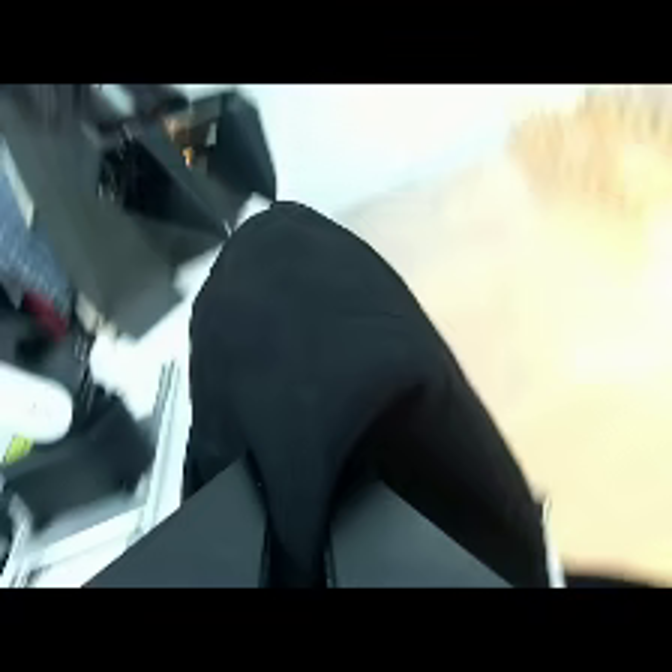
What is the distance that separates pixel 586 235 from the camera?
0.724m

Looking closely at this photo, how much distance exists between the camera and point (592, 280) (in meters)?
0.658

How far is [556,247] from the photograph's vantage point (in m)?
0.733

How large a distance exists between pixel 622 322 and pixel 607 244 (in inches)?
5.35

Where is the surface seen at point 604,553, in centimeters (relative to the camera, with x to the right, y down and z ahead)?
(20.6, 11.9, 45.4)

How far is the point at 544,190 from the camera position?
2.793ft

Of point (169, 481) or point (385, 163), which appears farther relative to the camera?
point (385, 163)

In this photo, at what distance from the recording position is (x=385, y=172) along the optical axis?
3.869ft

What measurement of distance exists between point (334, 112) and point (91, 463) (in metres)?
0.726

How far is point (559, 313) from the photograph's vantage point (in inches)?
25.30

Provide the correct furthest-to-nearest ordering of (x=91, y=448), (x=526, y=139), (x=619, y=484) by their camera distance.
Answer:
(x=526, y=139), (x=91, y=448), (x=619, y=484)

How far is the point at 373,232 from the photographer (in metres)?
0.996

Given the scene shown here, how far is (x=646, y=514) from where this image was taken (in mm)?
460

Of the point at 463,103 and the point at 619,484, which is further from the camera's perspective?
the point at 463,103

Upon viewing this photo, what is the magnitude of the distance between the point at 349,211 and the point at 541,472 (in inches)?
26.99

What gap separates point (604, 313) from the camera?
612 mm

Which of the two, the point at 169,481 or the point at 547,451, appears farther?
the point at 169,481

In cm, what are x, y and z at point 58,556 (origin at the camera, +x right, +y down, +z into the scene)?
(-24.1, 19.0, 71.3)

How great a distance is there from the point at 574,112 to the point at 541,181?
18.6 cm

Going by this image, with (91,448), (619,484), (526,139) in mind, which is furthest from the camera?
(526,139)

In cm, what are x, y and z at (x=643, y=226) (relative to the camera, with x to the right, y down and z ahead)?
(35.2, -14.6, 68.9)

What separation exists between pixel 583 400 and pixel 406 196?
581 mm

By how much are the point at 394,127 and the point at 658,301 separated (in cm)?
66.6
